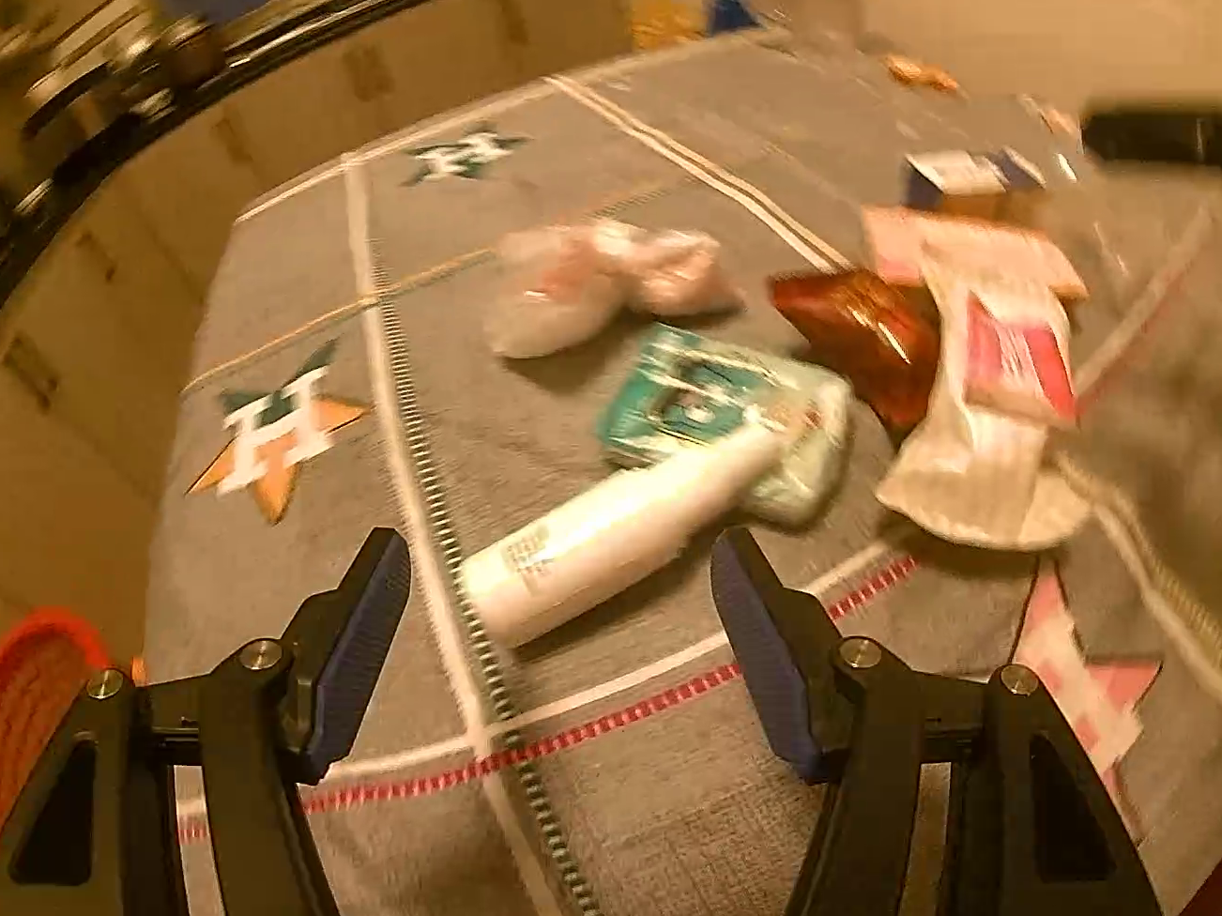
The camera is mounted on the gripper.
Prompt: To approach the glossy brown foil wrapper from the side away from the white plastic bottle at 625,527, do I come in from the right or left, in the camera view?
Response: right

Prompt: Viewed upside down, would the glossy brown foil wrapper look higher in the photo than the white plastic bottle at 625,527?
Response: no

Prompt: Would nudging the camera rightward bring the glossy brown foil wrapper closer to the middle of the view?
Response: yes

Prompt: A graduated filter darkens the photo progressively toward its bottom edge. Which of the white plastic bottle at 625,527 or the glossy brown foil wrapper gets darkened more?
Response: the white plastic bottle

